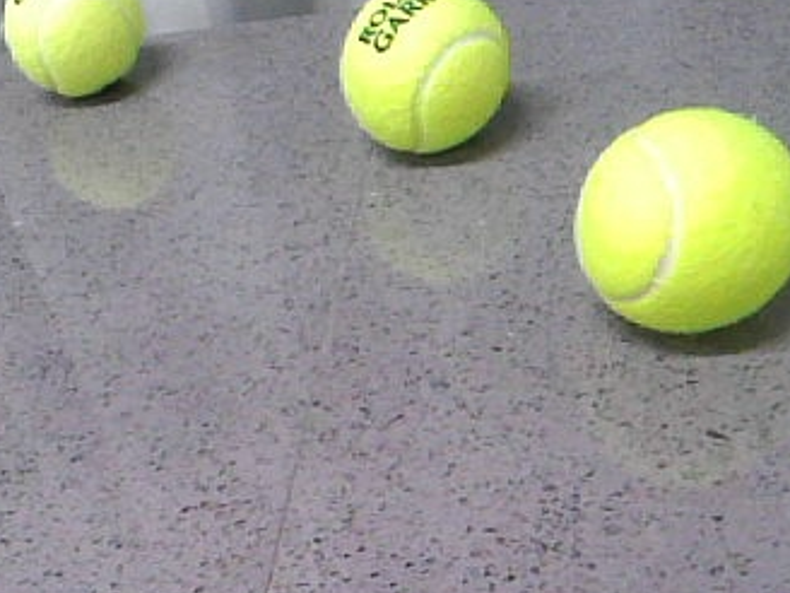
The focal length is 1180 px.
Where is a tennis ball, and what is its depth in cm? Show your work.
Location: (694, 203)
Edge pixels: (643, 123), (741, 319)
Size in pixels = √((741 - 643)² + (319 - 123)²) = 219 px
Real size ≈ 6.5 cm
Depth = focal length × real size / size in pixels = 1180 × 6.5 / 219 = 35.0 cm
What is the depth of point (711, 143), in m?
0.34
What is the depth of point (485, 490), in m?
0.34
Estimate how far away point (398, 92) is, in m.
0.46
